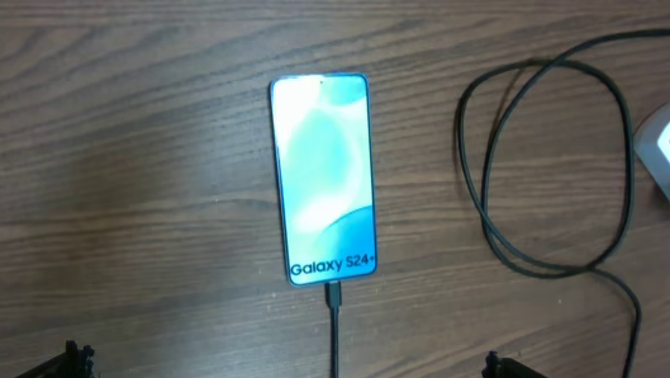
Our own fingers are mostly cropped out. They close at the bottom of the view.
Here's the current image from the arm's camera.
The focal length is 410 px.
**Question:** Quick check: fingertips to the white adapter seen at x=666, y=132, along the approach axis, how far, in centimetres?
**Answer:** 29.6 centimetres

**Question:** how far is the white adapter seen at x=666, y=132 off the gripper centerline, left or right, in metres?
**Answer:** 0.336 metres to the right

